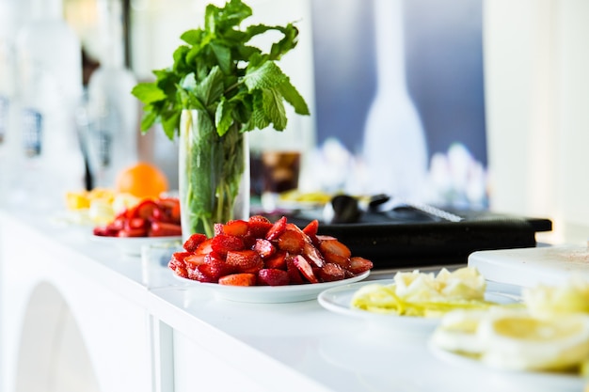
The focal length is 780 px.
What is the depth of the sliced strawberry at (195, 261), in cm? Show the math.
Edges: (183, 260), (205, 261)
True span: about 2.5 cm
Span in the image = sqrt((205 - 183)^2 + (261 - 260)^2) = 22 px
Depth = focal length * true span / span in the image = 780 * 2.5 / 22 = 88.6 cm
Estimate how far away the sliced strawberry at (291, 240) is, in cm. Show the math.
Edges: (277, 241), (305, 241)
True span: about 3.3 cm
Span in the image = 305 - 277 = 28 px
Depth = focal length * true span / span in the image = 780 * 3.3 / 28 = 91.9 cm
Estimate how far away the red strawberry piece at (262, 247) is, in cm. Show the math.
Edges: (256, 239), (272, 255)
True span: about 2.7 cm
Span in the image = sqrt((272 - 256)^2 + (255 - 239)^2) = 23 px
Depth = focal length * true span / span in the image = 780 * 2.7 / 23 = 91.6 cm
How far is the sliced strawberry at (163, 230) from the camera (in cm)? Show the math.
Edges: (149, 230), (181, 230)
True span: about 5.8 cm
Span in the image = 181 - 149 = 32 px
Depth = focal length * true span / span in the image = 780 * 5.8 / 32 = 141.4 cm
